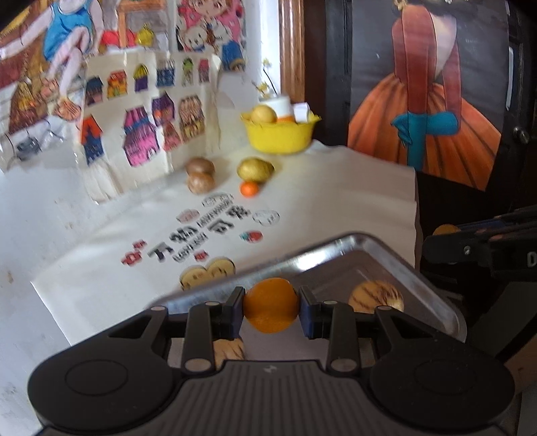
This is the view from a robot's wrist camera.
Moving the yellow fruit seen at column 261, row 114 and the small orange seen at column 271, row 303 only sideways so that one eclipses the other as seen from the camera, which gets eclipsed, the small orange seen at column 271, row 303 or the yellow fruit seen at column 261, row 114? the yellow fruit
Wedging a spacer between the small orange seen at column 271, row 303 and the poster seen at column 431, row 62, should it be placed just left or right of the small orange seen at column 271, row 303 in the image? right
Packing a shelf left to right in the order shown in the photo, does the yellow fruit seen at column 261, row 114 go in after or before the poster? before
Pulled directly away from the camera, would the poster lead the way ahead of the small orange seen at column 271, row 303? yes
